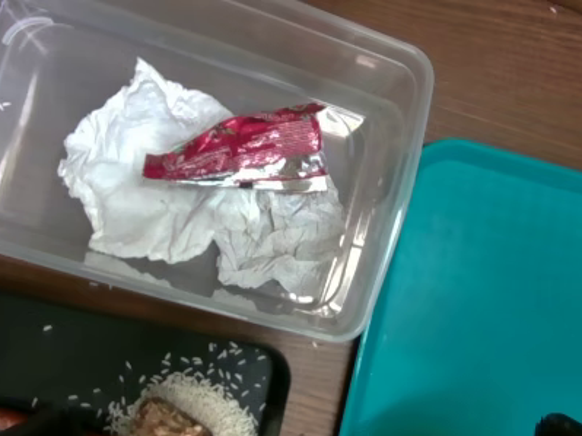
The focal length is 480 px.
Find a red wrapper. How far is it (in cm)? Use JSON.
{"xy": [257, 152], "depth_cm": 32.5}
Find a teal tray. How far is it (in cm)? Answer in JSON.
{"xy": [546, 314], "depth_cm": 40.5}
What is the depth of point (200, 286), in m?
0.356
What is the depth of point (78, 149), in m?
0.324
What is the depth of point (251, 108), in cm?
37.2
